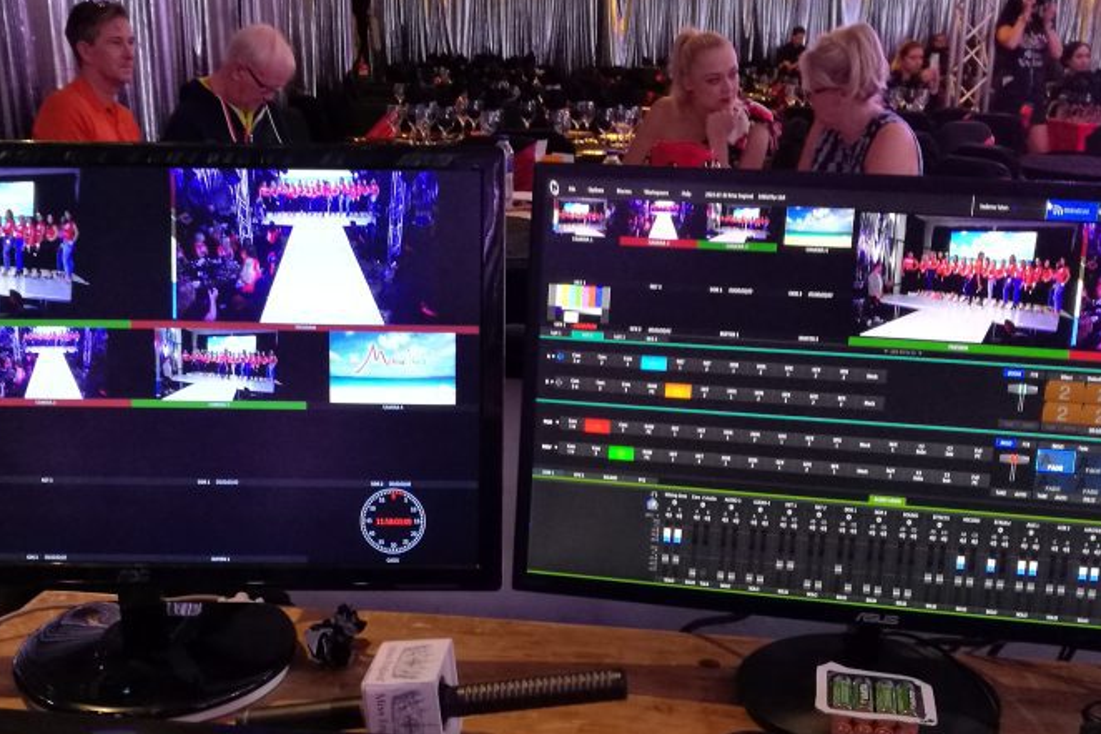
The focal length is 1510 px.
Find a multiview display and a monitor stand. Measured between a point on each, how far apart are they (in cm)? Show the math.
Multiview display: at (138, 358), depth: about 105.5 cm
Monitor stand: at (155, 656), depth: about 114.2 cm
Difference across the image: about 21.8 cm
Depth difference = 114.2 - 105.5 = 8.7 cm
Total distance = sqrt(difference across the image^2 + depth difference^2) = sqrt(21.8^2 + 8.7^2) = 23.5 cm
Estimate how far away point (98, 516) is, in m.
1.085
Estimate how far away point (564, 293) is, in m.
1.074
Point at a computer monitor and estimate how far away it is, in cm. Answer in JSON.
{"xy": [917, 420], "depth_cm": 105.2}
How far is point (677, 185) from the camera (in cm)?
105.0
